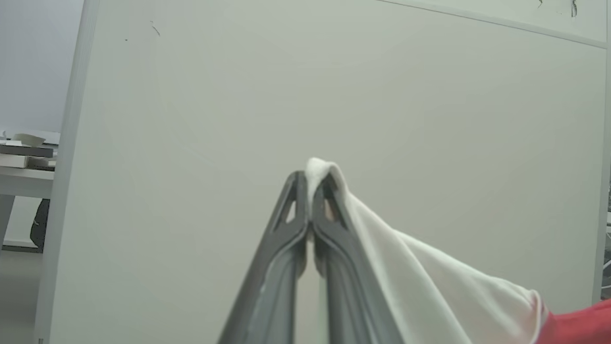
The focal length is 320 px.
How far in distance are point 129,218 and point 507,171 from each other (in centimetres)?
71.5

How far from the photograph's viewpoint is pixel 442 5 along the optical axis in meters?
0.61

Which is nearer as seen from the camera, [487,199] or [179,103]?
[179,103]

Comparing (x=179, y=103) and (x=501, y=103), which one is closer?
(x=179, y=103)

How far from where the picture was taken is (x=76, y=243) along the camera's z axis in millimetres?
479

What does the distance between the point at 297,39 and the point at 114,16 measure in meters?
0.30

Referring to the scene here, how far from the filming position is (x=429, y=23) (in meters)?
0.61

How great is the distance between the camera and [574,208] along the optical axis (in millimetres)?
700

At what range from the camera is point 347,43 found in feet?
1.89

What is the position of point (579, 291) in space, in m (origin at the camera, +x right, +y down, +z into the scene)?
(0.611, 0.268, 0.717)

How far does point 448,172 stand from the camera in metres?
0.63

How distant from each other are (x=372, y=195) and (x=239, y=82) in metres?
0.31

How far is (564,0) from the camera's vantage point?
26.57 inches

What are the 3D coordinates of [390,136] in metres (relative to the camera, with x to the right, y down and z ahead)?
(0.157, -0.067, 0.601)

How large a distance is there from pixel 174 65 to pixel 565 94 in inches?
31.28

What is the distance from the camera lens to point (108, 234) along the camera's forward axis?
493 mm

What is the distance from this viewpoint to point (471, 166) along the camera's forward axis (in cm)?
64.0

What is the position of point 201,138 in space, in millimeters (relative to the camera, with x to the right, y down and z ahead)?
(-173, -56, 530)

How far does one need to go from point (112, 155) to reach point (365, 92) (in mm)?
443

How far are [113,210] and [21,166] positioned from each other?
0.32 m

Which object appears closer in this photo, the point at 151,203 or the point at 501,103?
the point at 151,203
